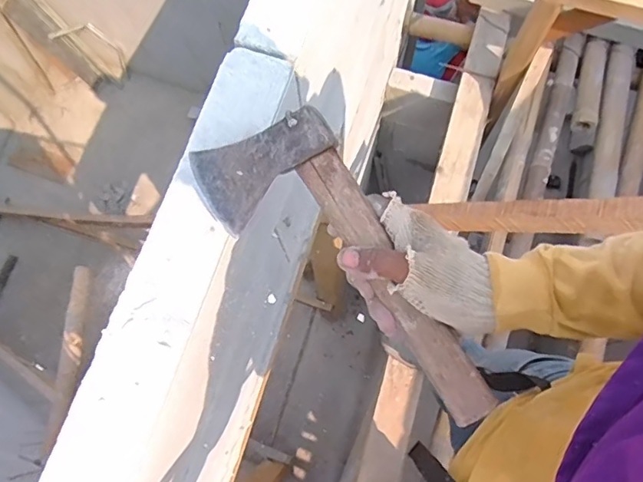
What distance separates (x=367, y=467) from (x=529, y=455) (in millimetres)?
913

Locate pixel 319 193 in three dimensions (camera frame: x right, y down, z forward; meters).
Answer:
(-0.002, -0.039, 0.421)

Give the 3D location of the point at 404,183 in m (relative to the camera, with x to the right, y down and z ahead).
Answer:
(0.347, -0.238, 2.137)

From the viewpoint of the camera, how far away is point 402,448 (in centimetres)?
121.7

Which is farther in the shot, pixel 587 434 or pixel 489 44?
pixel 489 44

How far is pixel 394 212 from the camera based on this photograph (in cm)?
41.2

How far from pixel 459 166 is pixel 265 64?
0.97m

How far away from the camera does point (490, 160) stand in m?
1.44

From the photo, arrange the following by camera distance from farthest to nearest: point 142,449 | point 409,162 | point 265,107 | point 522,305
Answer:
point 409,162, point 265,107, point 142,449, point 522,305

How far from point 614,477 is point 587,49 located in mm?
1589

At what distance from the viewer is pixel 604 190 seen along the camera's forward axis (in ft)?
4.56

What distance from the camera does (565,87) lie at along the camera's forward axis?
151.9cm

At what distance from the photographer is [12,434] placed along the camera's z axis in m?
1.45

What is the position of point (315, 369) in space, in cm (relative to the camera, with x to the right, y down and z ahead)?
(-3.0, 67.3, 268.5)

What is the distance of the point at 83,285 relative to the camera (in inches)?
55.89

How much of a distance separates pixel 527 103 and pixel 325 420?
1.88 m

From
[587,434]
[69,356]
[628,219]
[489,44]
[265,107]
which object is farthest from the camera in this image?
[489,44]

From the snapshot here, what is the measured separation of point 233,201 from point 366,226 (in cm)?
12.0

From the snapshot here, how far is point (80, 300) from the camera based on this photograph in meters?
1.40

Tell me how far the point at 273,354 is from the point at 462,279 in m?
0.59

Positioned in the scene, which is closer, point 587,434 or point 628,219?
point 587,434

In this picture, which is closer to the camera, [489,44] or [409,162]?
[489,44]

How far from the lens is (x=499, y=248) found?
135.6 cm
